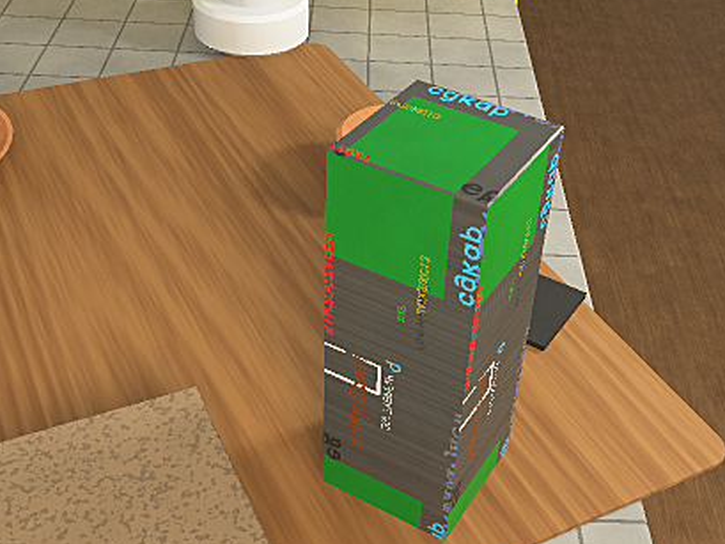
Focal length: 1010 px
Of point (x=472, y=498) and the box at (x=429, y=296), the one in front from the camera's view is the box at (x=429, y=296).
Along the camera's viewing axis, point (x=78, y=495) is 42.0 cm out.
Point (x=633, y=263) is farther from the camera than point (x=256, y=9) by 127.9 cm.
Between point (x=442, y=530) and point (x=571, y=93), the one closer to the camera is point (x=442, y=530).
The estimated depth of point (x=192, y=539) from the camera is 40.3 cm.
